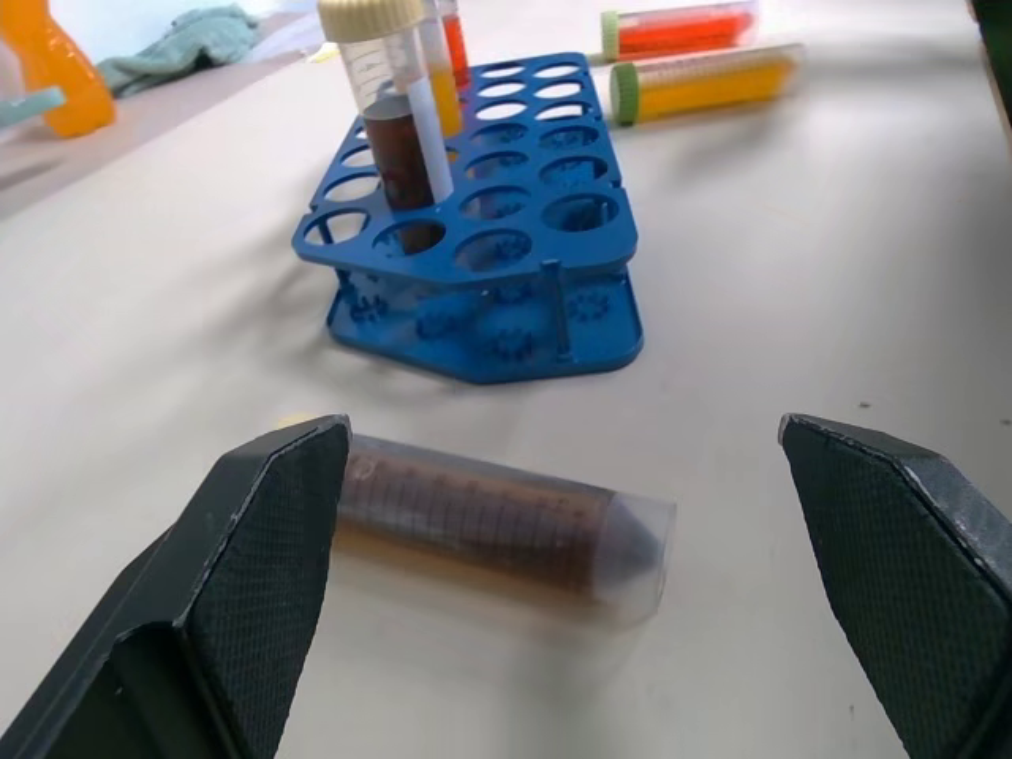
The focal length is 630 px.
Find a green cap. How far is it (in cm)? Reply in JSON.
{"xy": [623, 71], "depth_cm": 37.3}
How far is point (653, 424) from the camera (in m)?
0.201
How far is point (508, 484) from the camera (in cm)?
16.1
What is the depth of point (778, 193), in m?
0.299
